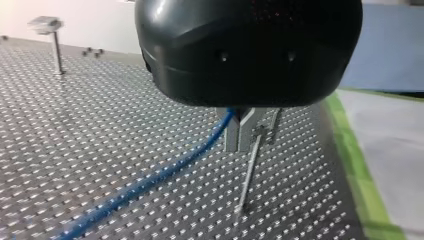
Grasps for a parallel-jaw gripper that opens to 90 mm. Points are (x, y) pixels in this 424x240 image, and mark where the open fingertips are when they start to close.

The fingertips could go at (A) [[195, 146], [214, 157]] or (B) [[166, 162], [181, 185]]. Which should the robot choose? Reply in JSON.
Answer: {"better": "B", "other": "blocked"}

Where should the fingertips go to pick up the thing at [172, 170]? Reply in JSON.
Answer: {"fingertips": [[171, 160], [199, 173]]}

